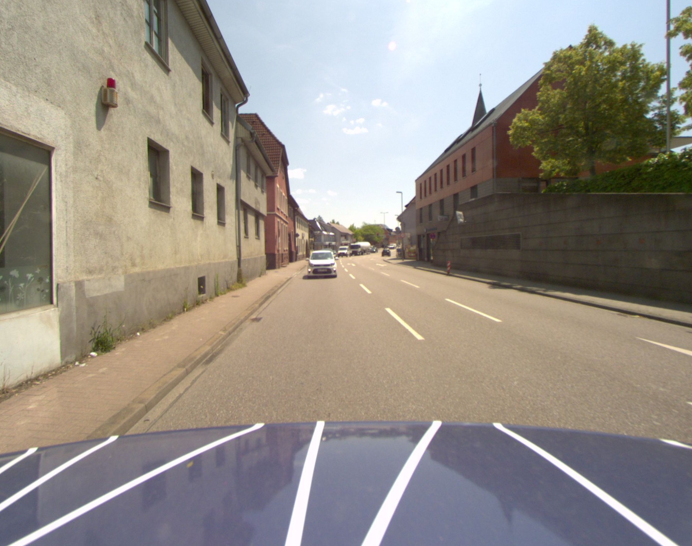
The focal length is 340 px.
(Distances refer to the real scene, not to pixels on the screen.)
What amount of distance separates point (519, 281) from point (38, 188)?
55.9ft

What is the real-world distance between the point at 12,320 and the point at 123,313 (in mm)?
1797

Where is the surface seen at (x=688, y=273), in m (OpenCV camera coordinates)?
(8.23, -0.03, 9.05)

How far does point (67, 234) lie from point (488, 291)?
44.3 ft

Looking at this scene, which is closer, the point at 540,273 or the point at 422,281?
the point at 540,273

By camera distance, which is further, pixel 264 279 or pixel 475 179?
pixel 475 179

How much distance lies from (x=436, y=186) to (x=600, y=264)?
24.1 meters

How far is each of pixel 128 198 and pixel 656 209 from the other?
496 inches

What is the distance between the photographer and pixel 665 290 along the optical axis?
9.69 meters

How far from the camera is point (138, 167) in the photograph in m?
5.64

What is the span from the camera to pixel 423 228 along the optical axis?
38667 mm

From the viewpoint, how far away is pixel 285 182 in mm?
30458

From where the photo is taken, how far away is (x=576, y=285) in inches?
506

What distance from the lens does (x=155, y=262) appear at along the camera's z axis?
6318 mm

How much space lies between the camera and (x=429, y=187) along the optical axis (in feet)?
118

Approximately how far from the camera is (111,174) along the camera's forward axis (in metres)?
4.88

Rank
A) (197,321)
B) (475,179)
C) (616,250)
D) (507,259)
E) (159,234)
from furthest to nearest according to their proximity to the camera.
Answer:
(475,179) → (507,259) → (616,250) → (197,321) → (159,234)

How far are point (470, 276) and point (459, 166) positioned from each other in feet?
39.6

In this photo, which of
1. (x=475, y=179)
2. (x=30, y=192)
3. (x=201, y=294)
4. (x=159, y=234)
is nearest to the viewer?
(x=30, y=192)

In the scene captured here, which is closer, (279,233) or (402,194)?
(279,233)

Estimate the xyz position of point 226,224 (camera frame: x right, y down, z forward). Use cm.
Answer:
(-412, -166, 1135)

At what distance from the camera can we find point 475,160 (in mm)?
25663

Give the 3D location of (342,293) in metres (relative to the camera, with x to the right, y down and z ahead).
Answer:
(-0.22, 0.75, 13.04)
